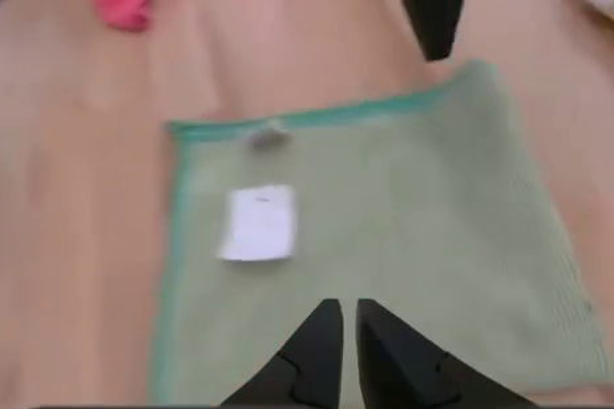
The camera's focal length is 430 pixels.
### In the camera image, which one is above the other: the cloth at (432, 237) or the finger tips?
the cloth at (432, 237)

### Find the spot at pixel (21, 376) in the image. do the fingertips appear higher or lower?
higher

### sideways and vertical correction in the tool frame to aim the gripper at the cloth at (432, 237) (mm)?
51 millimetres to the right / 22 millimetres down

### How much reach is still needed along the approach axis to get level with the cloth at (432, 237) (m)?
0.117 metres

